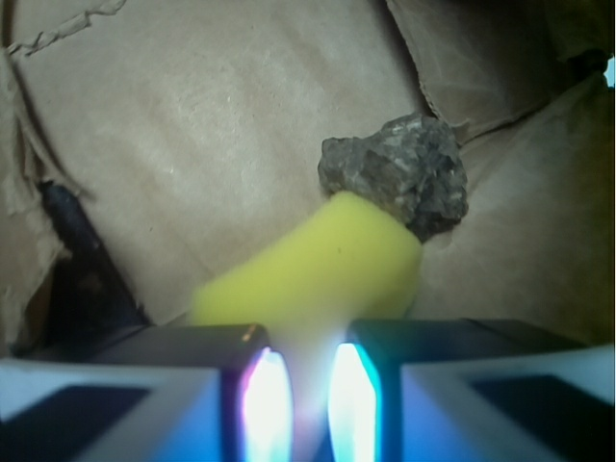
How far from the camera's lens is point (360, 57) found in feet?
0.304

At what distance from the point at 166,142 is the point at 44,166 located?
32 mm

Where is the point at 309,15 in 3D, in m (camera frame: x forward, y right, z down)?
(0.091, 0.005, -0.065)

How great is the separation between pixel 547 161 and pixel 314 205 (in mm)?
71

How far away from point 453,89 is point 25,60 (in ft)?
0.410

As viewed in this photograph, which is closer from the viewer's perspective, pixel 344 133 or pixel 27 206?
pixel 27 206

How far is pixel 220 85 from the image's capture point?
8.8 cm

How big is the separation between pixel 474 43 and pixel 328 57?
4.6cm

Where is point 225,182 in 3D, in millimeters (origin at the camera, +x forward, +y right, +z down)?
(88, -19, -15)

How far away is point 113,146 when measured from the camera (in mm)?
85

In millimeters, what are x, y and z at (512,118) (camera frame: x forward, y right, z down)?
(95, 69, -37)

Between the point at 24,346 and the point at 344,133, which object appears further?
the point at 344,133

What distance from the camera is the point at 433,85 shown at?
0.290 feet

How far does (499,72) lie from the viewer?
0.093 m

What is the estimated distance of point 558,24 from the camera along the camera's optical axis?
87mm

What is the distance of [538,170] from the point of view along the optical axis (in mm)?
89

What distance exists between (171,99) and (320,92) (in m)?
0.042

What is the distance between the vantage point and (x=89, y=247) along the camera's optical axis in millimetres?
81

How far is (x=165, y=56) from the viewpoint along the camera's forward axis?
3.42 inches

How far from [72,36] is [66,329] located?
82 mm
